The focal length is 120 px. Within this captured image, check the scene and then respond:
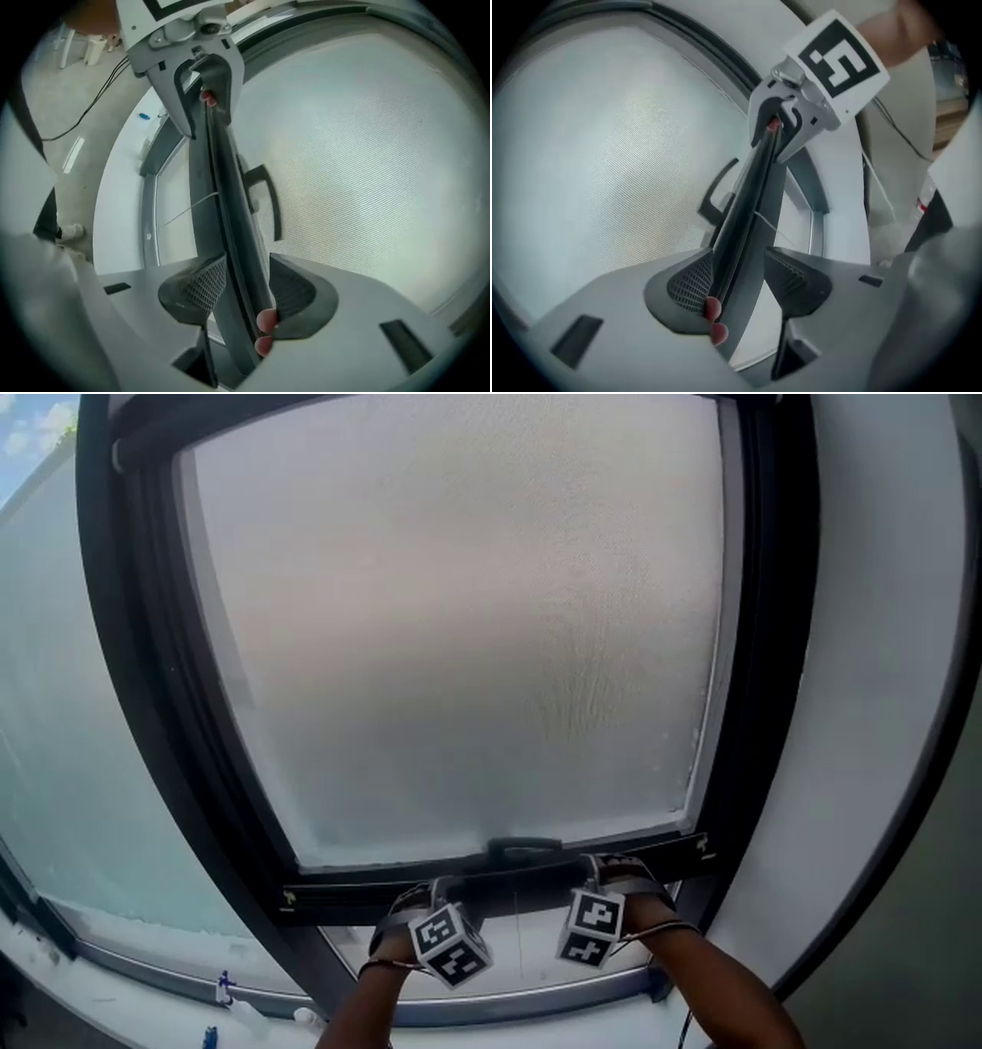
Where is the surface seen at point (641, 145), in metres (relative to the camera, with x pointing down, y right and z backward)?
(-0.079, -0.155, -0.148)

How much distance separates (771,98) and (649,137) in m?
0.201

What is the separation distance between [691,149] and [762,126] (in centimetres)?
13.9

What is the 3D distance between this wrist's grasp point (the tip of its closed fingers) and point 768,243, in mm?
114

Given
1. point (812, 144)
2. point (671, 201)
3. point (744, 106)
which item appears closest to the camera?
point (671, 201)

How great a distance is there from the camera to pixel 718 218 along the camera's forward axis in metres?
0.184

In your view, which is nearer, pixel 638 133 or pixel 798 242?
pixel 638 133

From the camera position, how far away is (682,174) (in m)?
0.190

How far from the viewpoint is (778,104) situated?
0.490 ft

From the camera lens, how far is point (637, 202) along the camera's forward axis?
0.135 metres

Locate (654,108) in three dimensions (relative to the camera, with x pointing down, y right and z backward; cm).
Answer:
(-16.8, -16.2, -16.5)

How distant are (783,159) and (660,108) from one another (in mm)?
253

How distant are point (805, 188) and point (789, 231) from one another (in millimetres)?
290

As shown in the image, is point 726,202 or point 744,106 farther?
point 744,106

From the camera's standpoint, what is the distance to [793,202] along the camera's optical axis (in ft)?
1.880

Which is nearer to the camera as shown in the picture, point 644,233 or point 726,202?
point 644,233

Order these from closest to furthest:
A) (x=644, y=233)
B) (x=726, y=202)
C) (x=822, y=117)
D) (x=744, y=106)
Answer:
1. (x=822, y=117)
2. (x=644, y=233)
3. (x=726, y=202)
4. (x=744, y=106)

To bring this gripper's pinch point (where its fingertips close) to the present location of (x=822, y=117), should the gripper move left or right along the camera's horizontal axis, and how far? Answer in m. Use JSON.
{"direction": "right", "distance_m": 0.094}

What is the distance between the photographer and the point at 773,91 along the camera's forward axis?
4.61 inches

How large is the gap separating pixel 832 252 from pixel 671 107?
3.178ft

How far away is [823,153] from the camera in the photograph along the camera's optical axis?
45.0 centimetres

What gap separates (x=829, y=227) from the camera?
64.5cm

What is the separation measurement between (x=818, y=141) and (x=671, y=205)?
581 millimetres

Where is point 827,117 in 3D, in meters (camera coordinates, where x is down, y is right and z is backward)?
(-0.092, 0.107, -0.102)

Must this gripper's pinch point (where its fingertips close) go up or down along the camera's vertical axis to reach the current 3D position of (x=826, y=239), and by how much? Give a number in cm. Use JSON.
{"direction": "down", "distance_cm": 24.3}

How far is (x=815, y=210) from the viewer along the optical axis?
0.728 m

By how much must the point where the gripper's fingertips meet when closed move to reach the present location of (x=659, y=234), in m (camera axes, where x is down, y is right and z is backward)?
(0.007, -0.122, -0.038)
